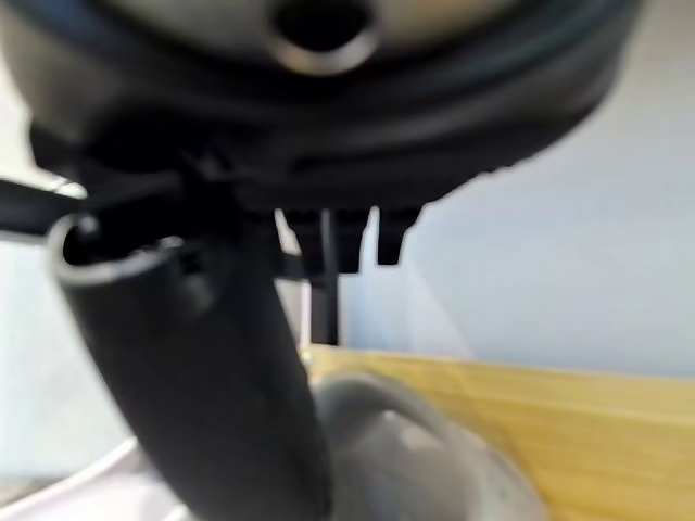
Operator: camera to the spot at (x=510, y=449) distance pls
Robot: Somewhere near 19.6 cm.
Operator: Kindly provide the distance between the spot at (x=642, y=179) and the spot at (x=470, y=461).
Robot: They're about 21.1 cm apart.
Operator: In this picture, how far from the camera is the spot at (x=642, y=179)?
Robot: Depth: 21.1 cm.
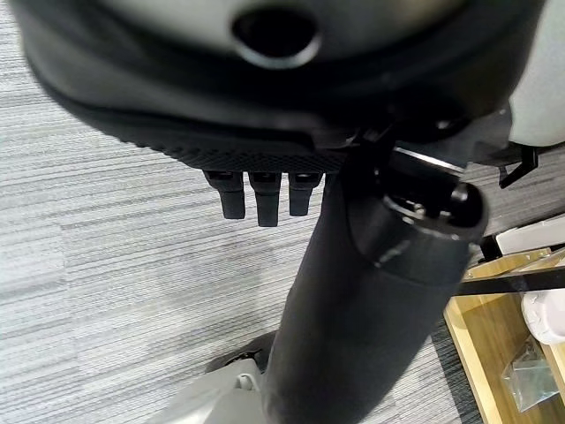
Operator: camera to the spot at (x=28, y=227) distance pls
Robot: Somewhere near 47.7 cm.
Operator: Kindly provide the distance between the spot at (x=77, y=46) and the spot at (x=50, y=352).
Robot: They're about 61.8 cm apart.
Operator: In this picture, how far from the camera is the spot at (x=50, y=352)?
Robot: Depth: 45.6 cm.
